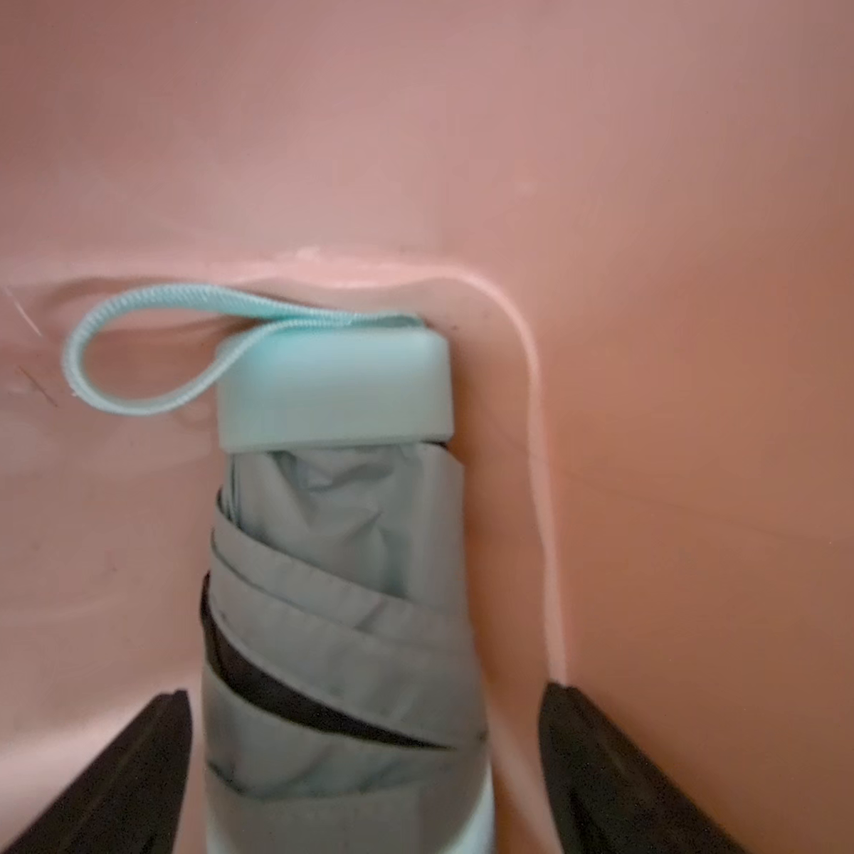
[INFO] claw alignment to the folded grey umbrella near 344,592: left by 0.4 centimetres / up by 2.1 centimetres
